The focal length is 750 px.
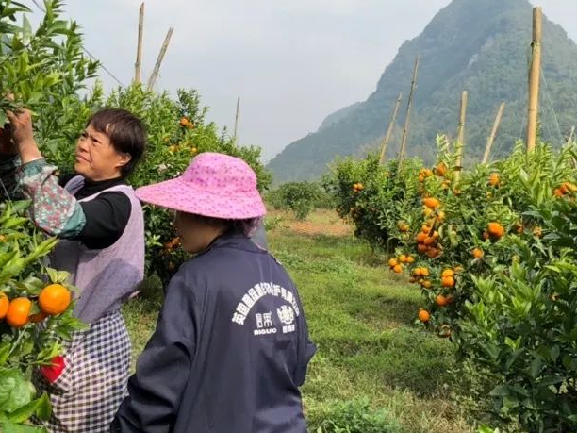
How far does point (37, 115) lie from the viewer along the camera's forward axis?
2248mm

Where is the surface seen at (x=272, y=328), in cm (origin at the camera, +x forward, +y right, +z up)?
(189, -4, -28)

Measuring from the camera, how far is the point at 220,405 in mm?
1810

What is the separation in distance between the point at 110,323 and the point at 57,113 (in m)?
0.77

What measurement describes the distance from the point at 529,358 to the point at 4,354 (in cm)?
199

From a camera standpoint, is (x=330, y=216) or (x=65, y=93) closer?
(x=65, y=93)

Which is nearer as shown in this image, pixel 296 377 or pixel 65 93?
pixel 296 377

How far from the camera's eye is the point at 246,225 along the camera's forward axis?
2.04 metres

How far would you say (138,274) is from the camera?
8.47 feet

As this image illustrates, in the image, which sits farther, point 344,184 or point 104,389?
point 344,184

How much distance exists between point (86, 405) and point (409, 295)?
7.05 meters

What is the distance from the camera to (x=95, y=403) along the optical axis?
8.20 ft

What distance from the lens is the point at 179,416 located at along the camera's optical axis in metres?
1.84

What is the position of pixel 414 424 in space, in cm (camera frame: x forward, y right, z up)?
(470, 78, -129)

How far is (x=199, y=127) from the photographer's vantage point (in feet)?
29.3

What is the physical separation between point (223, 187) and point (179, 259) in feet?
17.2

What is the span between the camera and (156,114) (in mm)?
7139

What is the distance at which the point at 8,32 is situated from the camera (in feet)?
6.37

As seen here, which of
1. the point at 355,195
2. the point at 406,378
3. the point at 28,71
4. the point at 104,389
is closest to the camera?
the point at 28,71

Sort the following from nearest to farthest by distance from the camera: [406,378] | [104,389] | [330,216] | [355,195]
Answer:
1. [104,389]
2. [406,378]
3. [355,195]
4. [330,216]

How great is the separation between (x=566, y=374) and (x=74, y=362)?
67.5 inches

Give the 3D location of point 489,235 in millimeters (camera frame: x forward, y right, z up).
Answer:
(5679, 1491, -140)

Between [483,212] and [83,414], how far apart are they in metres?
4.24
